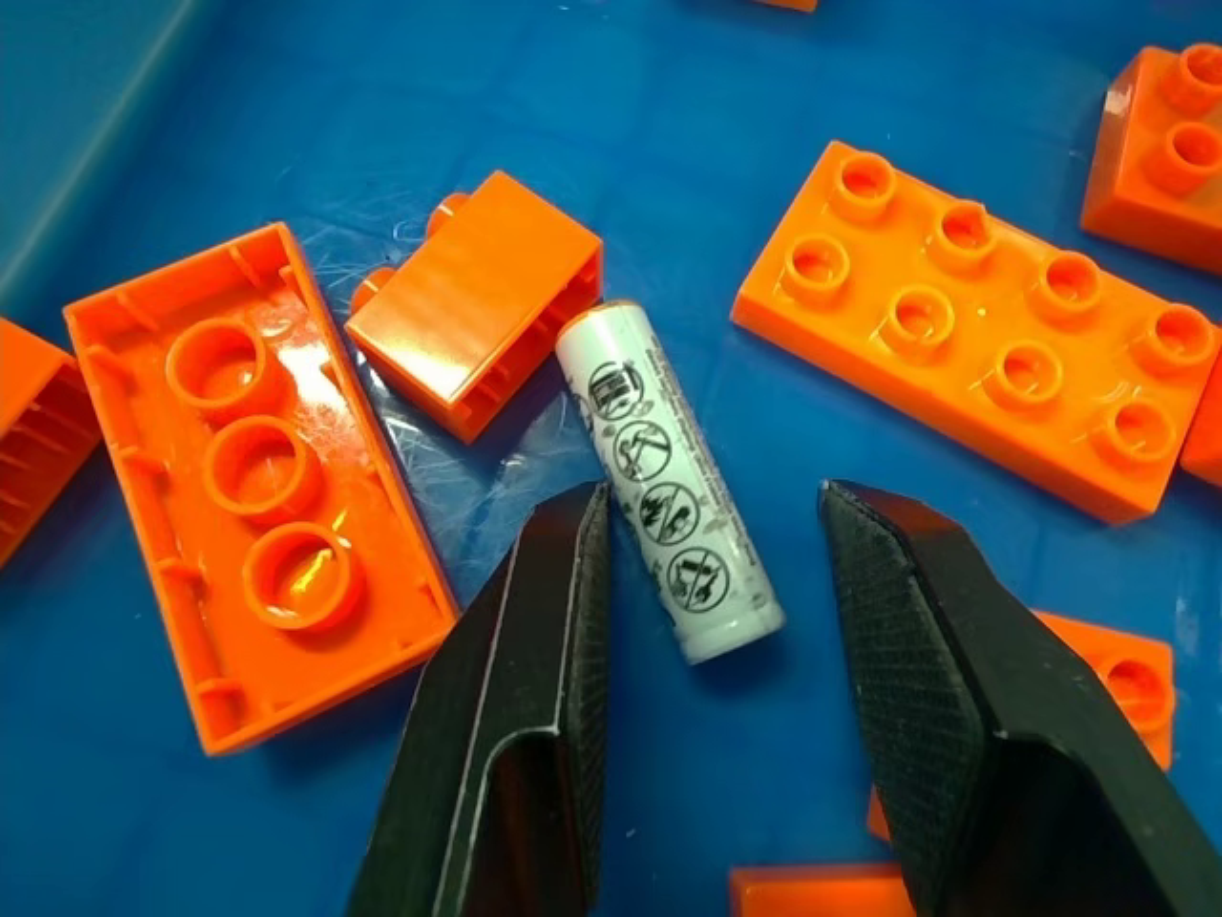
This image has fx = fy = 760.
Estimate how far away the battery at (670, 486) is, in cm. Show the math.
Physical size ≈ 4.7 cm
Edges: (593, 308), (739, 646)
Size in the image = √((739 − 593)² + (646 − 308)²) = 368 px
Distance = focal length × physical size / size in the image = 760 × 4.7 / 368 = 9.7 cm
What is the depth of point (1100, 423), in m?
0.098
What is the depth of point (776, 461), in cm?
10.6
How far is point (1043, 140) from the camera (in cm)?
12.5
